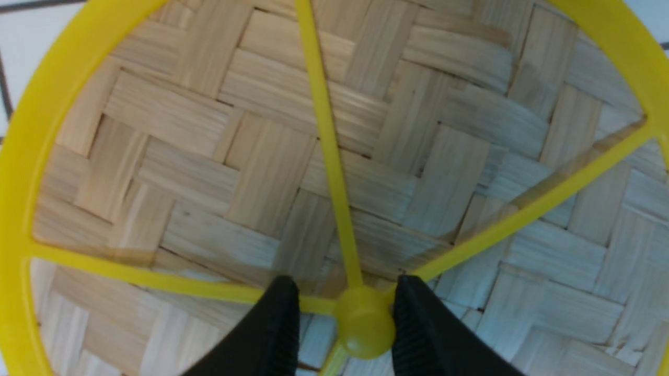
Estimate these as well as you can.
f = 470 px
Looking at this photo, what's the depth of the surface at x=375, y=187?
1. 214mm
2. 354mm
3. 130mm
3
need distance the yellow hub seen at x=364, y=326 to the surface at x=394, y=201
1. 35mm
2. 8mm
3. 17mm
1
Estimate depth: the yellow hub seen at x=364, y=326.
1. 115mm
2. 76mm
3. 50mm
1
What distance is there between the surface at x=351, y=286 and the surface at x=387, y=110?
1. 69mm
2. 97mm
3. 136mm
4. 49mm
4
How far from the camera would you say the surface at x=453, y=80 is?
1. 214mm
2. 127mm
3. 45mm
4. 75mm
2
